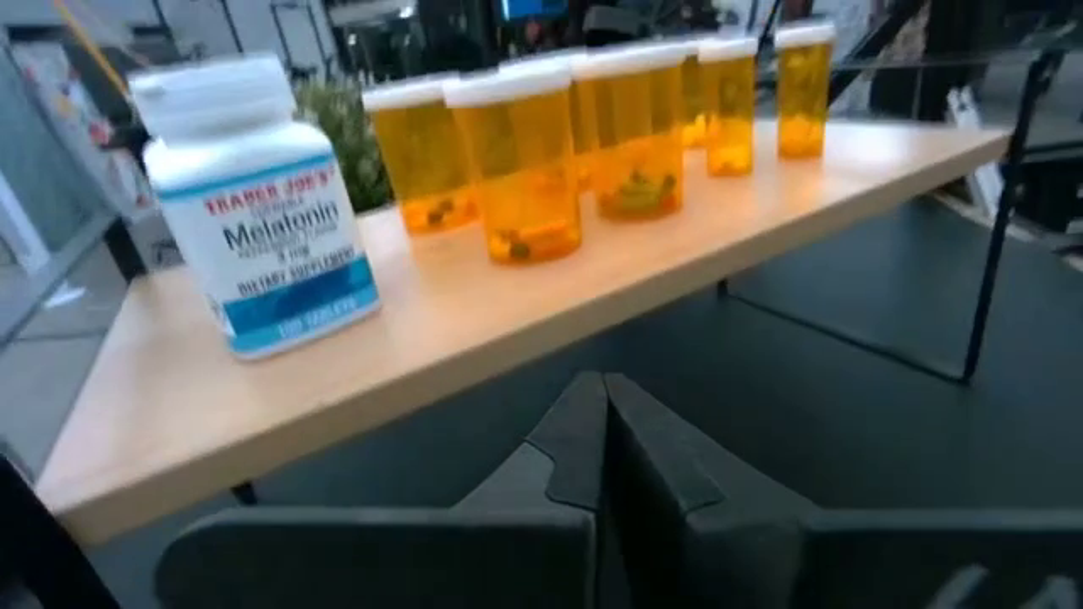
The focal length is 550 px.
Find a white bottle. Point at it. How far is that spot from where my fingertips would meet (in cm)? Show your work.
Where the fingertips would meet: pixel (596, 406), depth ≈ 11.0 cm
White bottle: pixel (242, 166), depth ≈ 14.8 cm
Forward = object depth - fingertip depth = 14.8 - 11.0 = 3.8 cm
Right of the fingertips ≈ -9.3 cm
Down from the fingertips ≈ -5.8 cm
Total distance = √(forward² + right² + down²) = √(3.8² + (-9.3)² + (-5.8)²) = 11.6 cm
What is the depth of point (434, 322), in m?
0.171
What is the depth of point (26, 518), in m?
0.111
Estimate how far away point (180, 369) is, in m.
0.169
